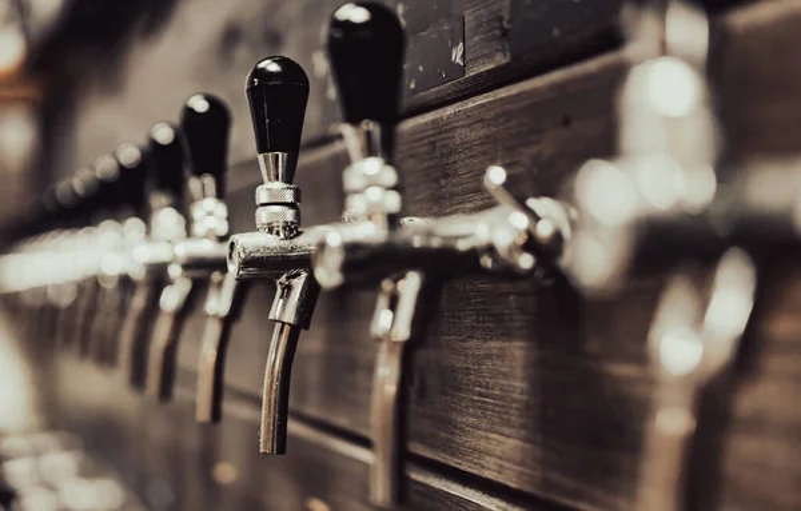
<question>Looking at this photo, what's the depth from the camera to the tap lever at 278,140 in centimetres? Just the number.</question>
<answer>83.9</answer>
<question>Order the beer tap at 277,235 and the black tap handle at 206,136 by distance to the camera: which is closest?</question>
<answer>beer tap</answer>
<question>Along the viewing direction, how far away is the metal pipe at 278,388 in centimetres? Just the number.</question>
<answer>82.9</answer>
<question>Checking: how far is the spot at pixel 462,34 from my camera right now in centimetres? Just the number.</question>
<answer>95.7</answer>
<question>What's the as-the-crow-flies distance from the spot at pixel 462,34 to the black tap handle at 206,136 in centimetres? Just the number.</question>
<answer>21.3</answer>
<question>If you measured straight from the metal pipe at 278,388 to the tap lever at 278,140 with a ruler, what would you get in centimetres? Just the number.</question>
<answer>14.6</answer>
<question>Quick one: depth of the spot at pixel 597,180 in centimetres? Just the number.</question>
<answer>61.0</answer>
